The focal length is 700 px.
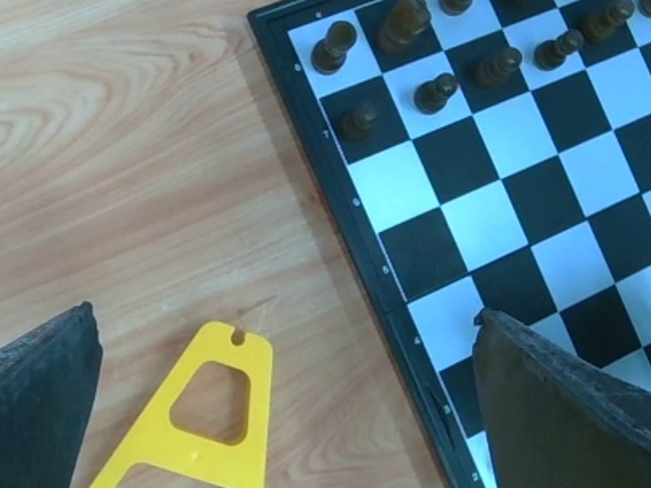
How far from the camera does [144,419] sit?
30.9 centimetres

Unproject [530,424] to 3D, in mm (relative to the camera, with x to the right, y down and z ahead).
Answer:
(34, 30, 117)

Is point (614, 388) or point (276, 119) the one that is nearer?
point (614, 388)

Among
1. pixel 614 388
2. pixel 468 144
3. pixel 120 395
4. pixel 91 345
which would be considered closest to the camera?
pixel 614 388

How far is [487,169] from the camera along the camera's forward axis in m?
0.353

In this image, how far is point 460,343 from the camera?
34.1 cm

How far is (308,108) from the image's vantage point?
1.098ft

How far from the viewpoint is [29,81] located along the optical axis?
1.068 ft

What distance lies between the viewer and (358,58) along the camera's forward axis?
1.126 ft

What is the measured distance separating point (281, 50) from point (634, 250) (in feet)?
0.682

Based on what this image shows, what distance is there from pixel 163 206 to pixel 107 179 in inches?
1.17

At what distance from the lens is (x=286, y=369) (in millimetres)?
341

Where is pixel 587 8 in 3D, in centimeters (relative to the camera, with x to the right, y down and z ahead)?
(13.9, -12.5, 37.6)

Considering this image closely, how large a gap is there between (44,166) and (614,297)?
290 millimetres

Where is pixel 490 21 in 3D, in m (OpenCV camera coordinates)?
(0.085, -0.114, 0.362)

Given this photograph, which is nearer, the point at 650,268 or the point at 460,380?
the point at 460,380

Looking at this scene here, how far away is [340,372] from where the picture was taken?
34.7 centimetres

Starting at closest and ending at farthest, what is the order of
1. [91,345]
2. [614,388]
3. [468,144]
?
[614,388] → [91,345] → [468,144]

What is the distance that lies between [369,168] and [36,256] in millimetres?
163

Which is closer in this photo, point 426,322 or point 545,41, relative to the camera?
point 426,322

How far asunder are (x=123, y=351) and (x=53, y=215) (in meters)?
0.072

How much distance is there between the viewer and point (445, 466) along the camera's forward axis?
33.3cm

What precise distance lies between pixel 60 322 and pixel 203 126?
229 millimetres
